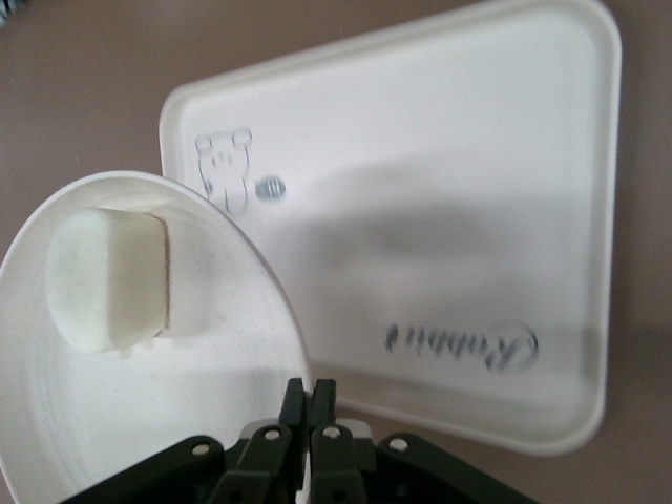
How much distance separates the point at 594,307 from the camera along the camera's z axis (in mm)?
194

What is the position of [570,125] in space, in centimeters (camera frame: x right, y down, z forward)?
(10.8, -6.0, 18.8)

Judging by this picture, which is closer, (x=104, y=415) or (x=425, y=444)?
(x=425, y=444)

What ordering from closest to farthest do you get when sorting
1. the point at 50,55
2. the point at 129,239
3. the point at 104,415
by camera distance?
the point at 129,239 → the point at 104,415 → the point at 50,55

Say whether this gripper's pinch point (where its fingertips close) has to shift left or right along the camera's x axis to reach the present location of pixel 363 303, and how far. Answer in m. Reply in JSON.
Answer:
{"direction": "right", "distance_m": 0.027}

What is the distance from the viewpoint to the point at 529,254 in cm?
20.6

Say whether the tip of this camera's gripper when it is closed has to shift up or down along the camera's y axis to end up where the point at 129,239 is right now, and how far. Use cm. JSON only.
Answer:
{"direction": "up", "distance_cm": 6.6}

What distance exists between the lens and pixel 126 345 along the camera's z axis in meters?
0.174

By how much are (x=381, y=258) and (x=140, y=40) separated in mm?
285

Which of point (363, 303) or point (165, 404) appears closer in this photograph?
point (165, 404)

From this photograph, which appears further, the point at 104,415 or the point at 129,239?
the point at 104,415

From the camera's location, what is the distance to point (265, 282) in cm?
16.4

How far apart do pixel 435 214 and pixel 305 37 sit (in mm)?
143

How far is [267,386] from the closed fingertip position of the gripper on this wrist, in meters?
0.022

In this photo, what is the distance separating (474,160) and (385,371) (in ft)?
0.454

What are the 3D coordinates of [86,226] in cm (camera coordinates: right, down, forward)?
(-10.8, -1.2, 17.2)

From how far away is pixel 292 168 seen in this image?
0.273 metres

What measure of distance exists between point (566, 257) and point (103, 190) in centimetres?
21.8

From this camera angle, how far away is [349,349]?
27.0 centimetres

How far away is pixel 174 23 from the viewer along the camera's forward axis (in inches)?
12.52

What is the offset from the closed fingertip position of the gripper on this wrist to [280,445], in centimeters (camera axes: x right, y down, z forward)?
(-0.5, -0.7, -5.2)

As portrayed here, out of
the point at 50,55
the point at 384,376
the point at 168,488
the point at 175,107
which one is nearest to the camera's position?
the point at 168,488

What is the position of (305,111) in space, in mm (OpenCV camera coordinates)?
(-22, -92, 262)

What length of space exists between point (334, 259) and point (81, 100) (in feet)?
1.072

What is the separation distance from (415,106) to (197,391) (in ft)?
0.604

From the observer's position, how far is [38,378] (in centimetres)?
20.5

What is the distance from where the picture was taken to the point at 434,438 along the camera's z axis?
251mm
